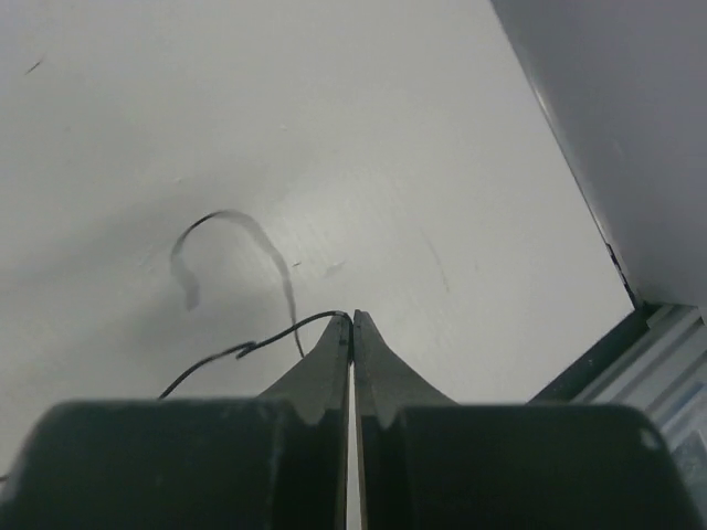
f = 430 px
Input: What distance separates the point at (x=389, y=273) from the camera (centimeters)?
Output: 28.8cm.
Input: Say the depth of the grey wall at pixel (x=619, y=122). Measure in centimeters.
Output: 33.4cm.
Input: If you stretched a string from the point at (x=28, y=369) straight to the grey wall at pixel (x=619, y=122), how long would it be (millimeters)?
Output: 429mm.
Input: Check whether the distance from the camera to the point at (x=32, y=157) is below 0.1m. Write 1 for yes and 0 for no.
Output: 0
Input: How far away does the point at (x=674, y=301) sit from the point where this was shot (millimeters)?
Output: 387mm.
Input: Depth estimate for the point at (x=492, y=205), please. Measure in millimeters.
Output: 312mm.
